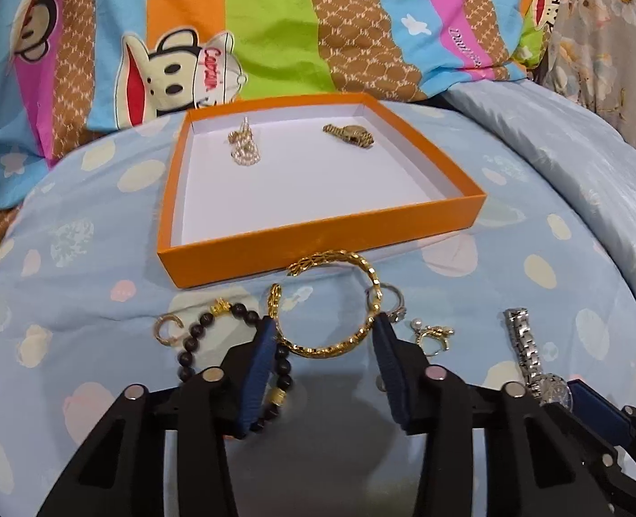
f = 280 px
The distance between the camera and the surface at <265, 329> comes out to 11 cm.
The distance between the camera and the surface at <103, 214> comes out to 18 cm.
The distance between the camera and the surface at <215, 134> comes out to 26 cm.
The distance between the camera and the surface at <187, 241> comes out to 17 cm.
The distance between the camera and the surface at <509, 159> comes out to 27 cm.
